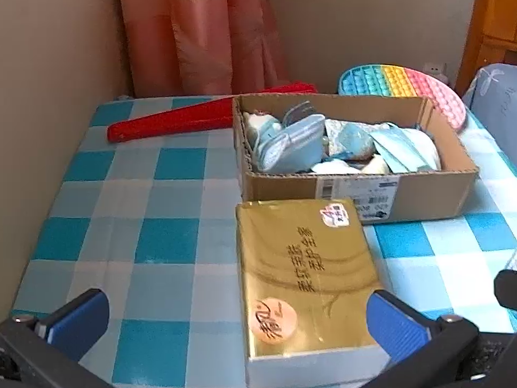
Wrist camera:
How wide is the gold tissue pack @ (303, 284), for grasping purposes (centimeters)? 9.1 centimeters
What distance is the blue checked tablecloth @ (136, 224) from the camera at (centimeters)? 38.1 centimeters
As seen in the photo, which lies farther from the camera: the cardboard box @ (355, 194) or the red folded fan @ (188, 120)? the red folded fan
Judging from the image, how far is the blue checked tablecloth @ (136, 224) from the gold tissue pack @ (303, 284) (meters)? 0.193 meters
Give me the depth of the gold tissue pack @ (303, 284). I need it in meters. 0.254 meters
